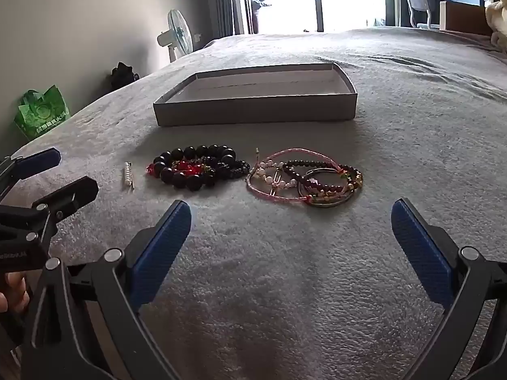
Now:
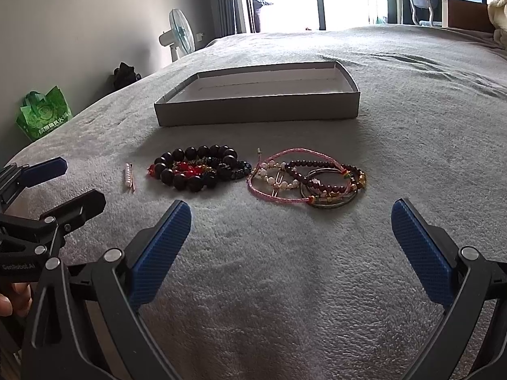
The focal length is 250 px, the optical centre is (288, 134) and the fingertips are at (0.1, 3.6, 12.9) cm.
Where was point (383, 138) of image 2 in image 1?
[379, 139]
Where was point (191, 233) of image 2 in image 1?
[191, 231]
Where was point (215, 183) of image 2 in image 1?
[214, 182]
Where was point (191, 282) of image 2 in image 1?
[190, 279]
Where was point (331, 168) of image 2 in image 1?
[328, 168]
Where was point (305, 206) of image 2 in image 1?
[303, 205]
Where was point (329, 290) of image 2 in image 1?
[326, 286]
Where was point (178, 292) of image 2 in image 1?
[177, 288]
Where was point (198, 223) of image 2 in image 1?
[197, 221]
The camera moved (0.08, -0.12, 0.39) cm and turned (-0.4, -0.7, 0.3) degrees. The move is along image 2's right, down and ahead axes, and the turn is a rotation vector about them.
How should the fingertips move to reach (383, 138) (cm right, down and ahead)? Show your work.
In image 1: (379, 139)
Lens distortion: small
Corrected for the turn = (379, 139) rotated by (0.4, 0.7, -0.3) degrees = (382, 137)
Disparity in x = 382 - 383 = -1 px, too small to triangulate
Estimated depth ≈ 27.0 cm
Right of the camera ≈ 10.9 cm
Down from the camera ≈ 0.5 cm
Offset = (right, down, depth) - fingertips = (10.9, 0.5, 27.0) - (0.1, 3.6, 12.9) = (10.8, -3.1, 14.1) cm
Between the fingers? no
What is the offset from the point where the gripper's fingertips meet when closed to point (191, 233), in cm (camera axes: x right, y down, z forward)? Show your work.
In image 1: (191, 231)
Lens distortion: too large to triangulate
Estimated depth ≈ 15.0 cm
Right of the camera ≈ -6.5 cm
Down from the camera ≈ 6.7 cm
Offset = (right, down, depth) - fingertips = (-6.5, 6.7, 15.0) - (0.1, 3.6, 12.9) = (-6.6, 3.1, 2.1) cm
Between the fingers? no
